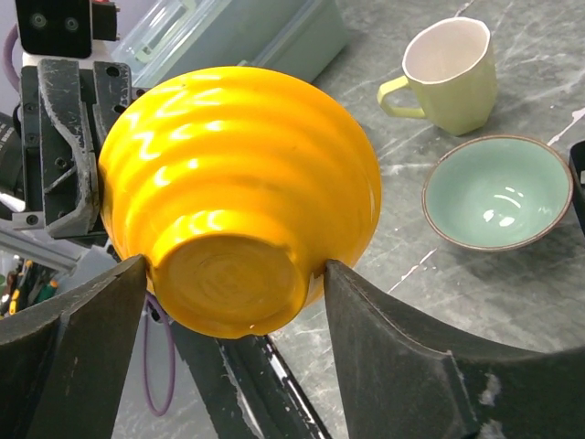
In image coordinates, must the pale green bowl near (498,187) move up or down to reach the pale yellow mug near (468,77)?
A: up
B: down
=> A
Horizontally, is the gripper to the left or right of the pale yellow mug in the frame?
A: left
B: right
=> A
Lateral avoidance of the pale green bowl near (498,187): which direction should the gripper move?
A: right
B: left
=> B
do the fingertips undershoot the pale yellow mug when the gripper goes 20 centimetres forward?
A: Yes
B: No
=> A
